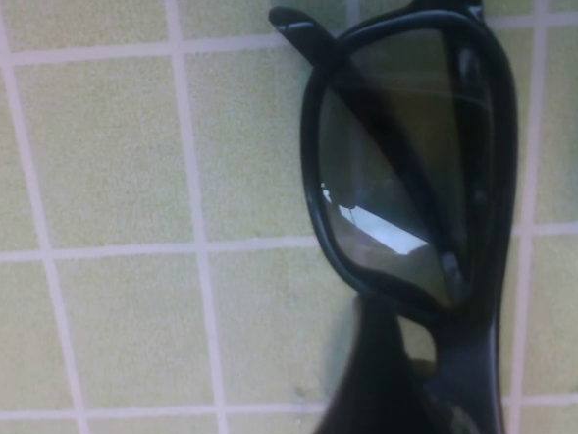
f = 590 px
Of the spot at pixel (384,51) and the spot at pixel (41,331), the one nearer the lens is the spot at pixel (384,51).
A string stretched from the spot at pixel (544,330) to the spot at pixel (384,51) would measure 83 mm.
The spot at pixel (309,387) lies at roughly 161 mm from the camera.
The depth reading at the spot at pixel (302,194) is 145 mm.
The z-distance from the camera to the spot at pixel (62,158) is 144 mm.
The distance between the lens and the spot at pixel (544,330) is 156 mm.
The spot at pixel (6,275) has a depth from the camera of 154 mm.
